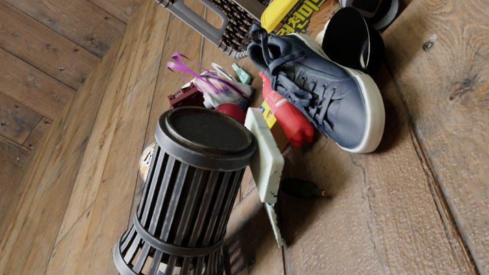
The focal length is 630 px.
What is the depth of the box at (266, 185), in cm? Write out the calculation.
Edge pixels: (259, 108), (278, 245)
Actual size ≈ 19.9 cm
Size in pixels = √((278 - 259)² + (245 - 108)²) = 138 px
Depth = focal length · actual size / size in pixels = 630 · 19.9 / 138 = 90.8 cm
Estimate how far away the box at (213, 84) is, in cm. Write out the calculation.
Edge pixels: (175, 60), (244, 108)
Actual size ≈ 18.1 cm
Size in pixels = √((244 - 175)² + (108 - 60)²) = 84 px
Depth = focal length · actual size / size in pixels = 630 · 18.1 / 84 = 135.8 cm
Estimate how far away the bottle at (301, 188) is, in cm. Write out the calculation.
Edge pixels: (280, 187), (328, 195)
Actual size ≈ 6.8 cm
Size in pixels = √((328 - 280)² + (195 - 187)²) = 49 px
Depth = focal length · actual size / size in pixels = 630 · 6.8 / 49 = 87.4 cm
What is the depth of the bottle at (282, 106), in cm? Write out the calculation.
Edge pixels: (259, 71), (304, 143)
Actual size ≈ 13.0 cm
Size in pixels = √((304 - 259)² + (143 - 71)²) = 85 px
Depth = focal length · actual size / size in pixels = 630 · 13.0 / 85 = 96.4 cm
